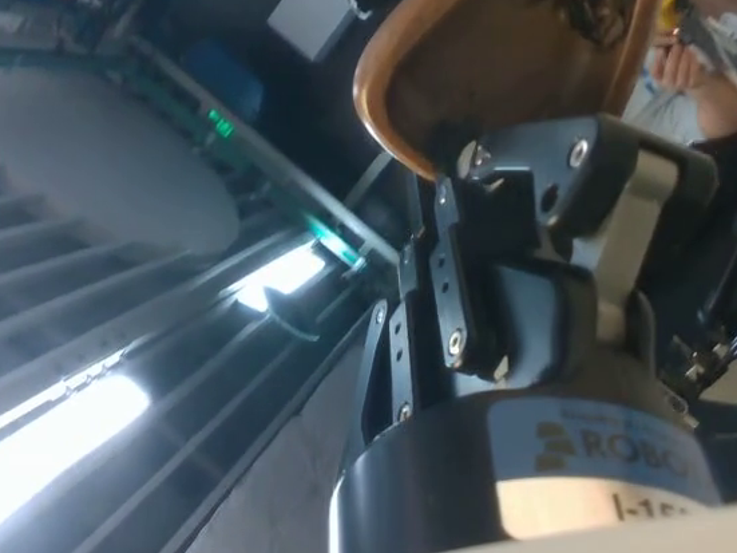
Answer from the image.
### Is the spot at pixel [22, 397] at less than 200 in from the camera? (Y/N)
Y

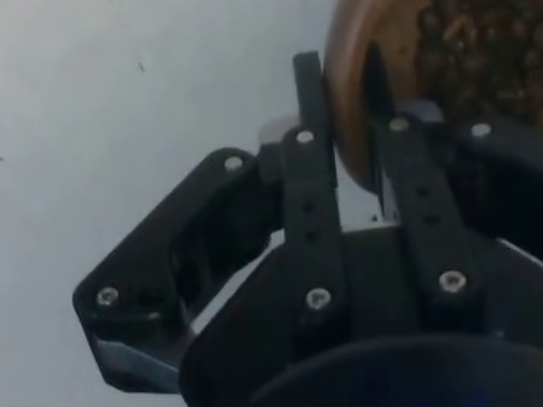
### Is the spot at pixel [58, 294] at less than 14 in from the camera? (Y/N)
N

